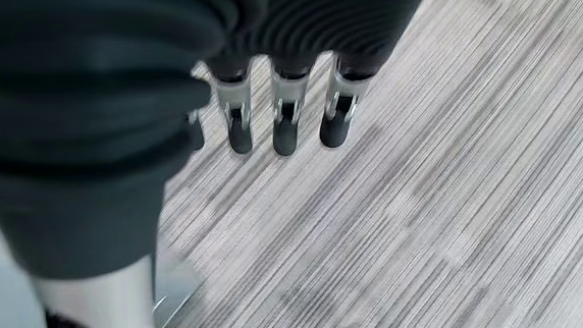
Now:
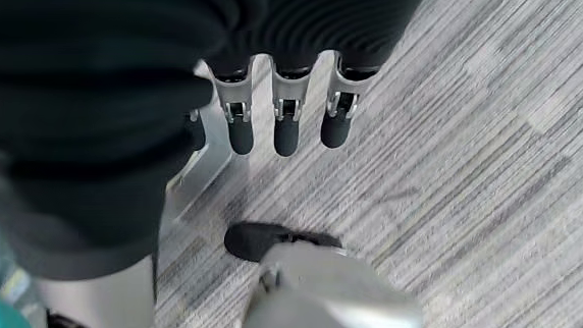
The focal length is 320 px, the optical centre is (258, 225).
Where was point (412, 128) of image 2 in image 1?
[348, 266]
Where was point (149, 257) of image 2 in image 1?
on the gripper
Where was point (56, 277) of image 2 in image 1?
on the gripper
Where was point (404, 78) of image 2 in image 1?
[335, 223]
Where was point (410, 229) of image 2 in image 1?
out of view
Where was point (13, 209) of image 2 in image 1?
on the gripper
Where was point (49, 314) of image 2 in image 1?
on the gripper
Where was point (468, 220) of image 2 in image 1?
out of view
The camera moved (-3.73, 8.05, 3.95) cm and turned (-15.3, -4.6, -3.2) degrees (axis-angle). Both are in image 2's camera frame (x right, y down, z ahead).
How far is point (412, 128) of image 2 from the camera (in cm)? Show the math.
Same point in image 1: (348, 266)
Lens distortion: small
Corrected for the turn = (348, 266) rotated by (15.3, 4.6, 3.2) degrees = (376, 186)
Shift in y = 186 - 128 = 58 px
Pixels from centre = 186 - 225 = -39 px
Depth = (focal length * move down - pixels from centre * move ahead) / shift = (320 * 8.05 - (-39) * 3.95) / 58 = (2576 - (-154.05)) / 58 = 2730.05 / 58 = 47.1 cm
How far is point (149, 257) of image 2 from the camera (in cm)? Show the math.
Same point in image 1: it moves with the camera, so can't triangulate
Depth by eye ~ 7.4 cm
